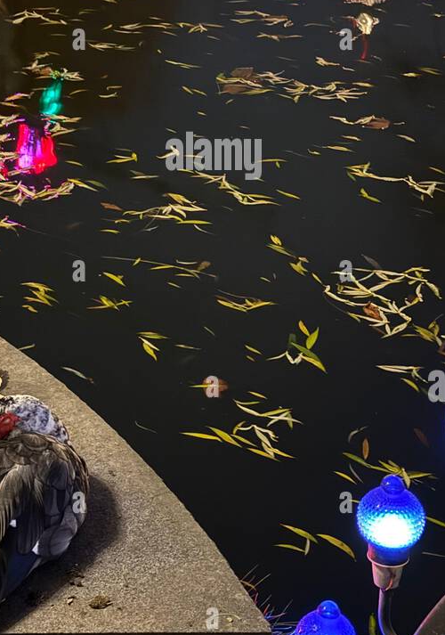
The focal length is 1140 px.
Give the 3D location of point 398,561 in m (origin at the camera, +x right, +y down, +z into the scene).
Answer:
(0.46, 0.64, 3.11)

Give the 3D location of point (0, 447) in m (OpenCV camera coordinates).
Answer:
(-0.70, 0.41, 3.69)

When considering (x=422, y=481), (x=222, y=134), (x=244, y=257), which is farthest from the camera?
(x=222, y=134)

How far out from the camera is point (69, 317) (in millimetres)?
5470

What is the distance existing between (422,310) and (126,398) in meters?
1.51

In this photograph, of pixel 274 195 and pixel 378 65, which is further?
pixel 378 65

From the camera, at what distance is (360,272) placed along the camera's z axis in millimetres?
5787

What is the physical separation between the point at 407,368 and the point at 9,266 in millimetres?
2075

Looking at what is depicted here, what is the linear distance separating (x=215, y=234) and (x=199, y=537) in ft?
7.95

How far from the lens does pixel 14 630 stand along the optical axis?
3584 millimetres

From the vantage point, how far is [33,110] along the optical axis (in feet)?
24.2

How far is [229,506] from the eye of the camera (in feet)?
14.6

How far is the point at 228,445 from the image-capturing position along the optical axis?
472 cm

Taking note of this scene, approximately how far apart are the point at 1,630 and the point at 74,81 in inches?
194

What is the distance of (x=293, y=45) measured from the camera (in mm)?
8248

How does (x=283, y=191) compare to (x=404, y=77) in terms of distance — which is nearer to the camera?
(x=283, y=191)

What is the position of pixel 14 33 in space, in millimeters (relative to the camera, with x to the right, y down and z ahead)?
(-1571, -2138, 8468)

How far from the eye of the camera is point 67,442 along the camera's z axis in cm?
398

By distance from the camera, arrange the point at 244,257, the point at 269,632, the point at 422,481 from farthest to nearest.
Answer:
1. the point at 244,257
2. the point at 422,481
3. the point at 269,632

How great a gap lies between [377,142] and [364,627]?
368cm

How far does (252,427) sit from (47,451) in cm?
127

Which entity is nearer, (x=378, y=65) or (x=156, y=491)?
(x=156, y=491)

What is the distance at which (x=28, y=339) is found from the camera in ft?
17.5
